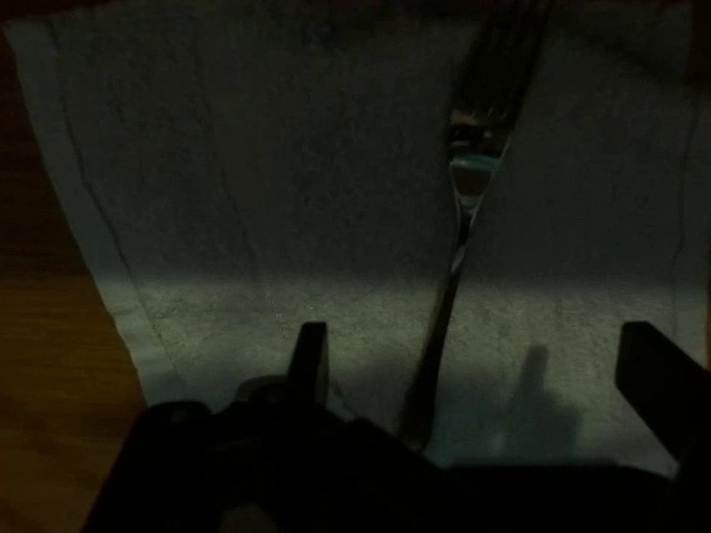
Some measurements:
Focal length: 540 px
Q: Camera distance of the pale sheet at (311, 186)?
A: 0.20 metres from the camera.
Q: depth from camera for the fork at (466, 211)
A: The fork at (466, 211) sits about 0.20 metres away.
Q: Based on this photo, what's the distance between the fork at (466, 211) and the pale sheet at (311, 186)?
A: My estimate is 0.06 metres.
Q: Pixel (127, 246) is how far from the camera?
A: Roughly 0.21 metres.
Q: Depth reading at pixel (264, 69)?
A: It's roughly 0.18 metres from the lens.
